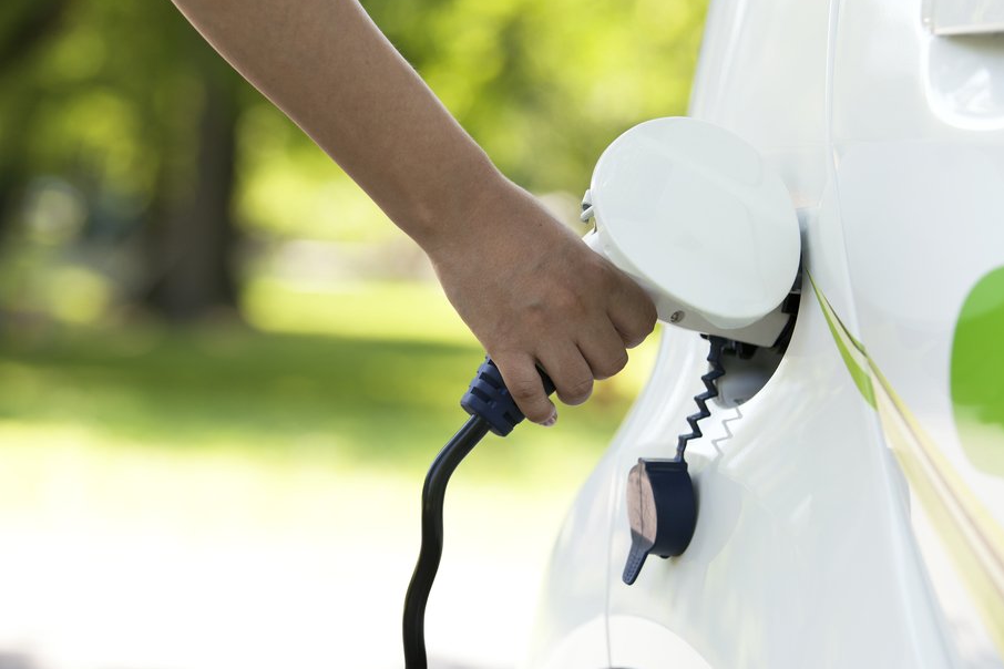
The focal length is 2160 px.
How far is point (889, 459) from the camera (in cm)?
117.6
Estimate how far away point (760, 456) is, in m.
1.283
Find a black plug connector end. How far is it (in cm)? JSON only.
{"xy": [495, 399], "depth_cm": 139.8}
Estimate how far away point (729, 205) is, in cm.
129.9
